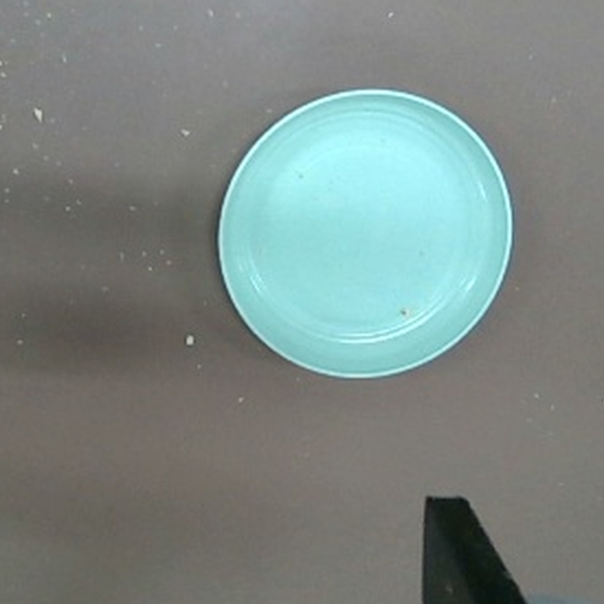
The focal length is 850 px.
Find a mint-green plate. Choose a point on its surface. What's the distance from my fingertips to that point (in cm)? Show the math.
Where the fingertips would meet: at (175, 515), depth ~ 16.4 cm
Mint-green plate: at (365, 233), depth ~ 58.5 cm
Forward = object depth - fingertip depth = 58.5 - 16.4 = 42.1 cm
Right of the fingertips ~ 10.4 cm
Down from the fingertips ~ -3.5 cm
Distance = sqrt(forward**2 + right**2 + down**2) = sqrt(42.1**2 + 10.4**2 + (-3.5)**2) = 43.5 cm
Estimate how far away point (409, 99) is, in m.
0.558
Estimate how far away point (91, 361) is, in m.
0.596
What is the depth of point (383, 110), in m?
0.563
